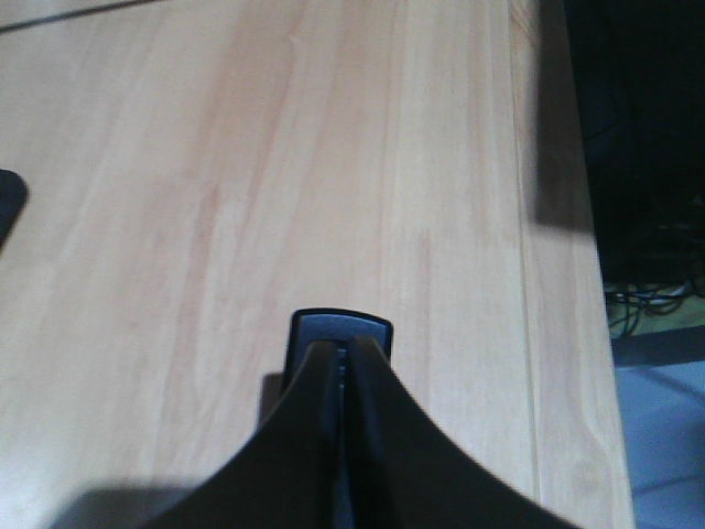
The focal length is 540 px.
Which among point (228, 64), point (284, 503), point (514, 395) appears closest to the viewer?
point (284, 503)

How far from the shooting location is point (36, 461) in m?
0.224

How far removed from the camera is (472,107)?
330 millimetres

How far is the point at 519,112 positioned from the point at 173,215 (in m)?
0.210

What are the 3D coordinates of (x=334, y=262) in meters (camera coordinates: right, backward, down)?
(-0.001, -0.271, 0.010)

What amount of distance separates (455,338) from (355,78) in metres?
0.180

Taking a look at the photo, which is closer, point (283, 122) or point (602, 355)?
point (602, 355)

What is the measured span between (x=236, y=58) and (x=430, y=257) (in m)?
0.187

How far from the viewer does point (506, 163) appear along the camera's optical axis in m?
0.308

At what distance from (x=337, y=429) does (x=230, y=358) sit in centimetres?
16.1

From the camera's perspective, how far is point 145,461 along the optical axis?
0.225m

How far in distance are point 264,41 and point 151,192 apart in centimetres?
14.0

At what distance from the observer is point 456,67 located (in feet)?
1.159

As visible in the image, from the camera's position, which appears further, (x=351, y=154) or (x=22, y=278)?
(x=351, y=154)

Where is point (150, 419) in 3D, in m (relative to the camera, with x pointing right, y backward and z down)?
(-0.079, -0.233, 0.075)

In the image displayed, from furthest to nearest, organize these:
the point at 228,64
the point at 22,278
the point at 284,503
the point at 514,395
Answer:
the point at 228,64, the point at 22,278, the point at 514,395, the point at 284,503

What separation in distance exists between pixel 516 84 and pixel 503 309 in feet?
0.514

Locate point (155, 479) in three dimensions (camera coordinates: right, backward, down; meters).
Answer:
(-0.072, -0.221, 0.096)

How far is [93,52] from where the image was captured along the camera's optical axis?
0.352 m

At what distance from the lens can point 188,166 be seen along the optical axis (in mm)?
300

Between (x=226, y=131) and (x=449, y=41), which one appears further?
(x=449, y=41)

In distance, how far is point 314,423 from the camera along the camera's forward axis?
0.082m

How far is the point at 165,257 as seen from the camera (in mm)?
271
